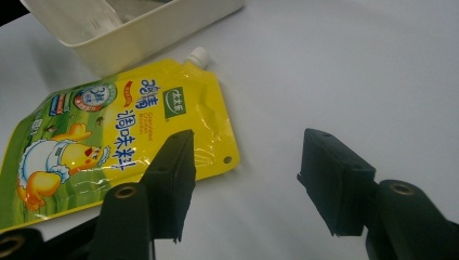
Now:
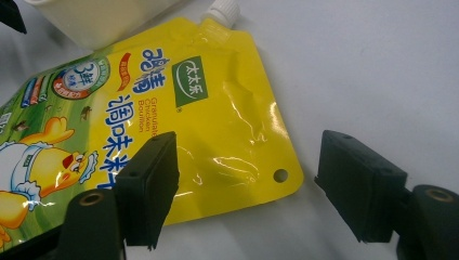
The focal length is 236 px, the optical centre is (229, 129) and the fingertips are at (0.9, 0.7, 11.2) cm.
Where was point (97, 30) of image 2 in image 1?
[107, 64]
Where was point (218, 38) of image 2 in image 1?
[194, 75]
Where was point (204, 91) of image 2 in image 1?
[183, 109]
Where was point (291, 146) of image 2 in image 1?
[235, 144]
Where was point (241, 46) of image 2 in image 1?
[209, 81]
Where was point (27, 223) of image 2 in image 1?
[58, 192]
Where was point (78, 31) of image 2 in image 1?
[94, 64]
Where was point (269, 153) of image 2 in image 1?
[222, 147]
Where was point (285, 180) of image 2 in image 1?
[229, 162]
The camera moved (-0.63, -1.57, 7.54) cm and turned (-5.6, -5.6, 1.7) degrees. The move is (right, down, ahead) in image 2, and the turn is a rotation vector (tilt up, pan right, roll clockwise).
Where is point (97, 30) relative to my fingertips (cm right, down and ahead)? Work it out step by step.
Same point in image 1: (107, 64)
Lens distortion: small
Corrected for the turn = (107, 64) rotated by (5.6, 5.6, -1.7) degrees = (130, 45)
Parallax in x = 130 − 97 = 33 px
Pixels from centre = 130 − 229 = -99 px
Depth = (focal length × move right − pixels from centre × move ahead) ÷ parallax = (236 × (-0.63) − (-99) × 7.54) ÷ 33 = (-148.68 − (-746.46)) ÷ 33 = 597.78 ÷ 33 = 18.1 cm
Right of the camera = (x − centre x) × depth ÷ focal length = (97 − 229) × 18.1 ÷ 236 = -10.1 cm
Down from the camera = (y − centre y) × depth ÷ focal length = (30 − 129) × 18.1 ÷ 236 = -7.6 cm
Offset = (right, down, depth) − fingertips = (-10.1, -7.6, 18.1) − (0.9, 0.7, 11.2) = (-11.0, -8.3, 6.9) cm
Is that point where the fingertips would close? no
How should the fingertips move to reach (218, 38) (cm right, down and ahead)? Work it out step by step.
Same point in image 1: (194, 75)
Lens distortion: small
Corrected for the turn = (194, 75) rotated by (5.6, 5.6, -1.7) degrees = (215, 52)
Parallax in y = 52 − 38 = 14 px
Pixels from centre = 52 − 129 = -77 px
Depth = (focal length × move down − pixels from centre × move ahead) ÷ parallax = (236 × (-1.57) − (-77) × 7.54) ÷ 14 = (-370.52 − (-580.58)) ÷ 14 = 210.06 ÷ 14 = 15.0 cm
Right of the camera = (x − centre x) × depth ÷ focal length = (218 − 229) × 15.0 ÷ 236 = -0.7 cm
Down from the camera = (y − centre y) × depth ÷ focal length = (38 − 129) × 15.0 ÷ 236 = -5.8 cm
Offset = (right, down, depth) − fingertips = (-0.7, -5.8, 15.0) − (0.9, 0.7, 11.2) = (-1.6, -6.5, 3.8) cm
Is that point where the fingertips would close? no
